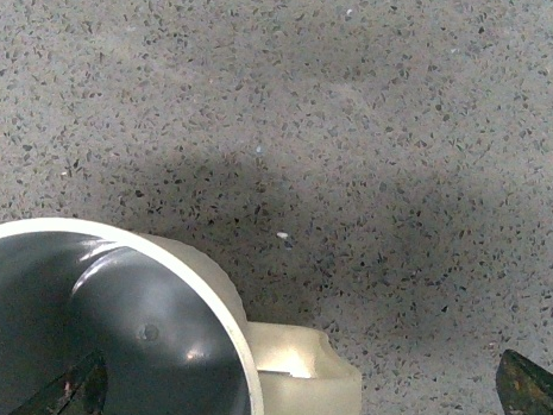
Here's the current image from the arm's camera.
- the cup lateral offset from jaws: 2.4 centimetres left
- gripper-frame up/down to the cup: 6.9 centimetres down
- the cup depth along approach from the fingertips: 5.9 centimetres
